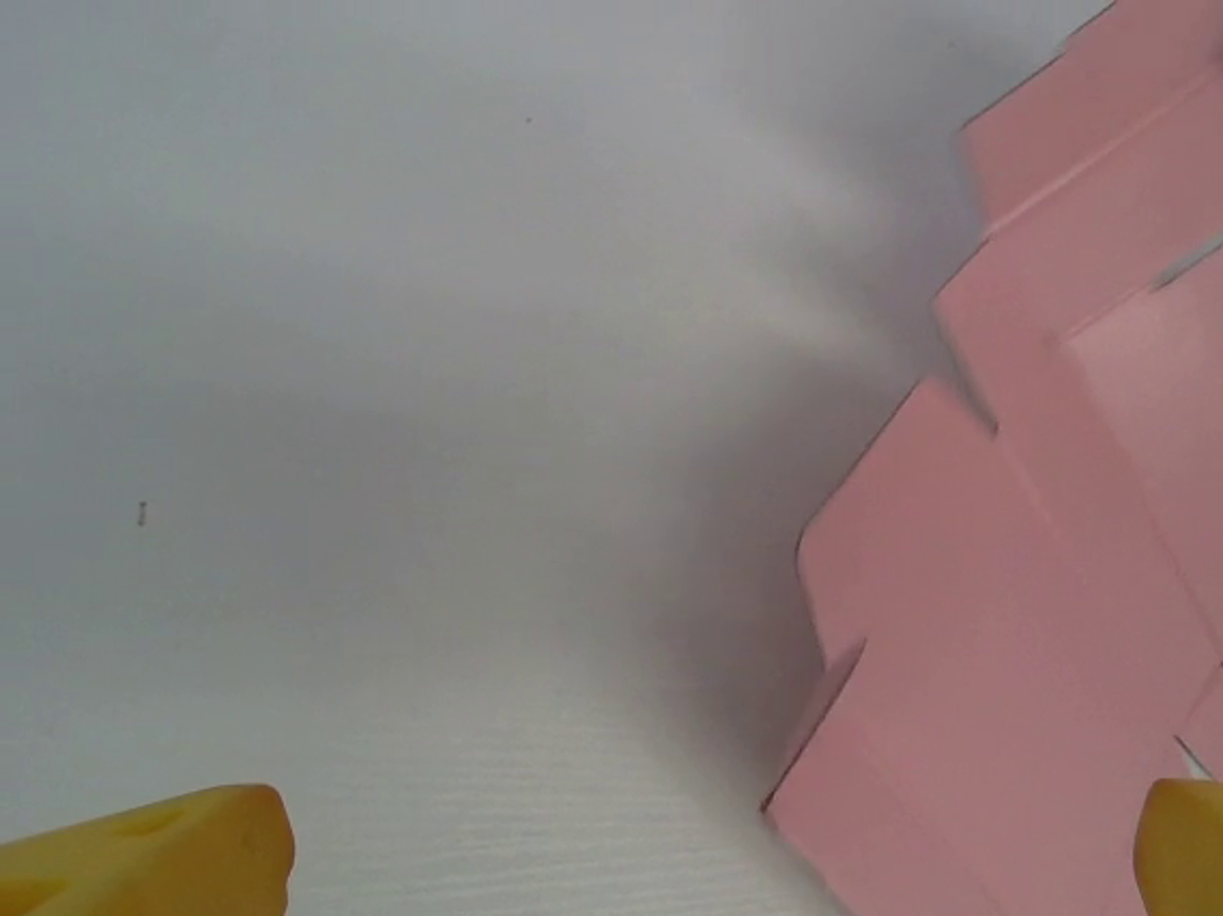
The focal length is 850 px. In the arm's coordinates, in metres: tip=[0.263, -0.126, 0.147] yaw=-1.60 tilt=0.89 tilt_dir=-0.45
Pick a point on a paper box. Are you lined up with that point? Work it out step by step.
Paper box: pixel (1090, 581)
Where the gripper would land if lowered vertically: (456, 817)
Offset right in the picture ≈ 0.197 m
Offset up in the picture ≈ 0.074 m
Picture right, in the arm's axes = (cos(yaw), sin(yaw)) = (cos(-1.60), sin(-1.60)) = (-0.029, -1.000)
Picture up, in the arm's axes = (-sin(yaw), cos(yaw)) = (1.000, -0.029)
Move = offset right * picture right + offset up * picture up = 0.197 * (-0.029, -1.000) + 0.074 * (1.000, -0.029) = (0.068, -0.199) m
New position = tip + move = (0.263, -0.126) + (0.068, -0.199) = (0.331, -0.325) m
Length of the move = sqrt(0.068^2 + (-0.199)^2) = 0.210 m
Lined up (within 0.02 m)? 0.210 >= 0.02, so no
